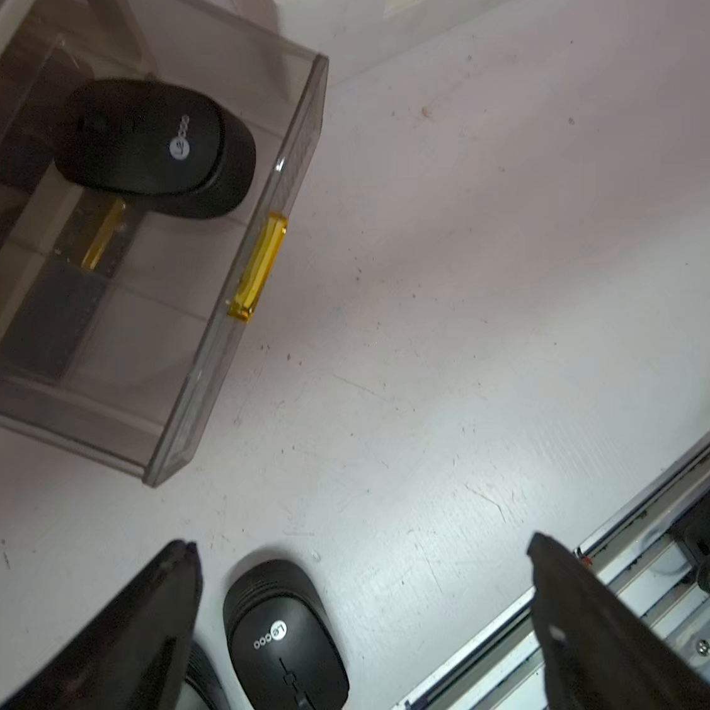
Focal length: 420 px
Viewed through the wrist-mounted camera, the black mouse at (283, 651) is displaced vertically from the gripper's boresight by 194 millimeters down.
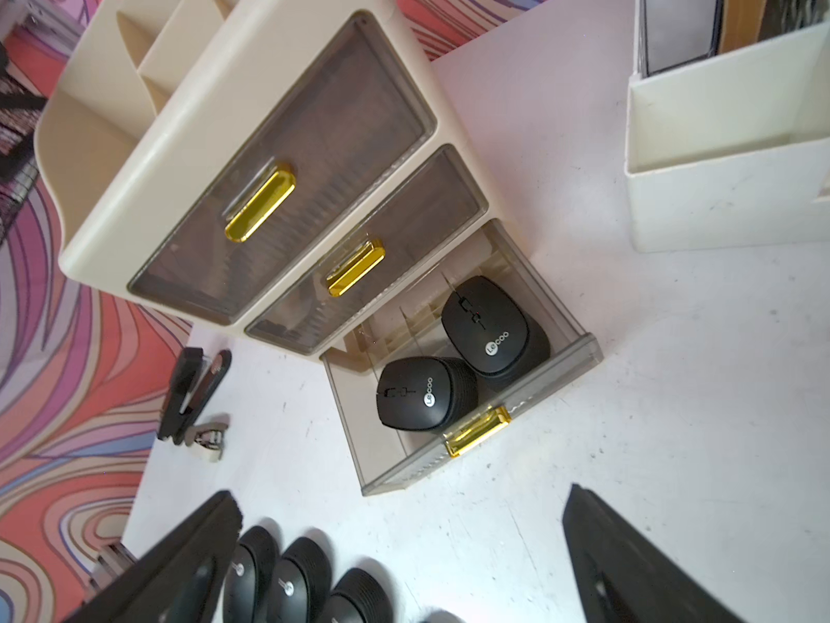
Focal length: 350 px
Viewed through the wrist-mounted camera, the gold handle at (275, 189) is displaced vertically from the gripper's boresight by 58 millimeters up.
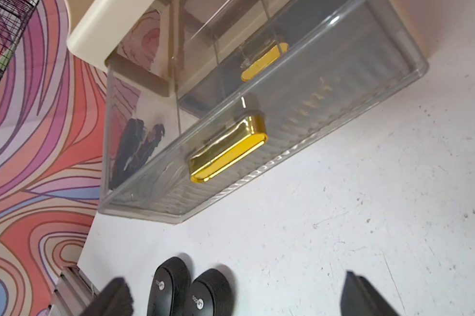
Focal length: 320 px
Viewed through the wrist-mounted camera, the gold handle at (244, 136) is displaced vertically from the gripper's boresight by 7 millimeters up.
